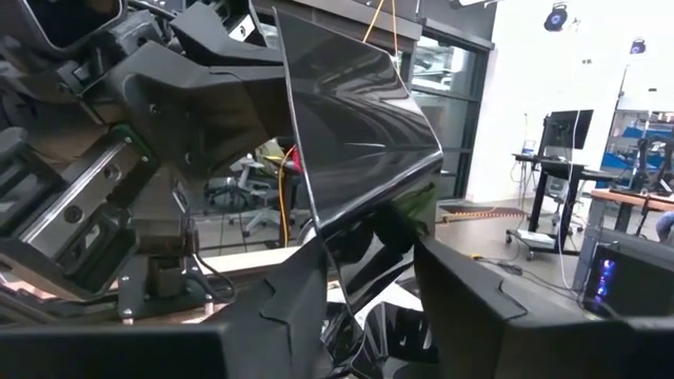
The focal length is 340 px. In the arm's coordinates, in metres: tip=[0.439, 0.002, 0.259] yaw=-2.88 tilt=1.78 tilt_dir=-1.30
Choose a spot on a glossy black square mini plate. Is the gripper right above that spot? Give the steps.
Glossy black square mini plate: at (358, 138)
Where the gripper would land: (376, 247)
Offset right in the picture ≈ -0.008 m
Offset up in the picture ≈ 0.001 m
Picture right, in the arm's axes = (cos(yaw), sin(yaw)) = (cos(-2.88), sin(-2.88)) = (-0.966, -0.259)
Picture up, in the arm's axes = (-sin(yaw), cos(yaw)) = (0.259, -0.966)
Move = offset right * picture right + offset up * picture up = -0.008 * (-0.966, -0.259) + 0.001 * (0.259, -0.966) = (0.008, 0.001) m
Goal = tip + move = (0.439, 0.002) + (0.008, 0.001) = (0.447, 0.003) m
Distance to move = sqrt(0.008^2 + 0.001^2) = 0.008 m
Lined up (within 0.02 m)? 0.008 < 0.02, so yes
